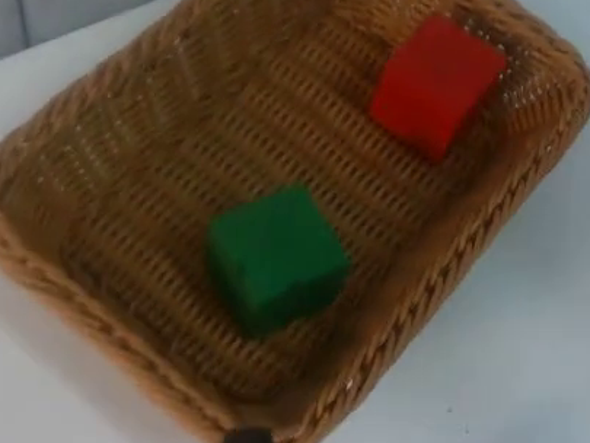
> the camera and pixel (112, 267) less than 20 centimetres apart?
No
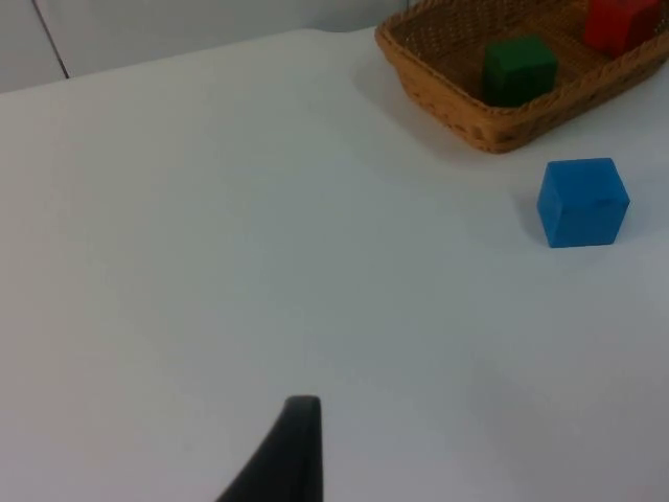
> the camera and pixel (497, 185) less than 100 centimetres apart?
Yes
